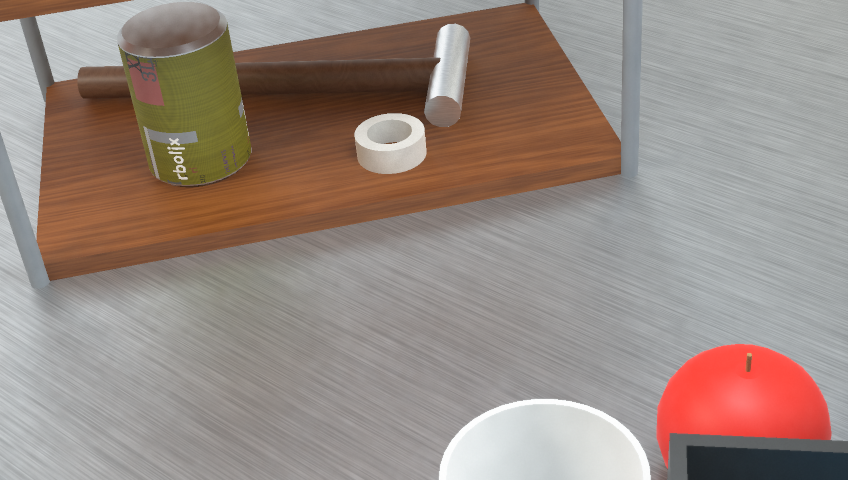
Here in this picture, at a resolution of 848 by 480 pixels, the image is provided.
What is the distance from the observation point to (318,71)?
0.96 metres

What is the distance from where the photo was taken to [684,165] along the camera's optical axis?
88.4cm

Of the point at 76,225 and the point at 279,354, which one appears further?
the point at 76,225

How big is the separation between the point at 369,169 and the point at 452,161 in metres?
0.06

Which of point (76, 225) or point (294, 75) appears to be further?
point (294, 75)

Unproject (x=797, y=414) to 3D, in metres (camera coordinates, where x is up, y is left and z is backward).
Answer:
(-0.082, -0.175, -0.593)

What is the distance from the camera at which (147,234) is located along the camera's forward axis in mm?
845

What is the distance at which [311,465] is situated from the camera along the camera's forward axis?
0.69 metres

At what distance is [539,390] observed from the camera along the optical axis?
0.72 meters

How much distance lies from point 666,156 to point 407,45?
0.25m

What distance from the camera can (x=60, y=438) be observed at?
717 millimetres

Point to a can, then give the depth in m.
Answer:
(185,93), 0.837 m

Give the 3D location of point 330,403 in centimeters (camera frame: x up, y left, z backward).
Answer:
(-9.4, 5.3, -72.3)

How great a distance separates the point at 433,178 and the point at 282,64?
17.4 centimetres

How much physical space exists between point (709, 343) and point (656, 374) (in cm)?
4.1

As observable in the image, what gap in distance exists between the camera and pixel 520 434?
0.58 metres

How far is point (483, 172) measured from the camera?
87.2 centimetres

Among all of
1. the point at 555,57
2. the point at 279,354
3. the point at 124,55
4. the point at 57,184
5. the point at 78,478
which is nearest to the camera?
the point at 78,478
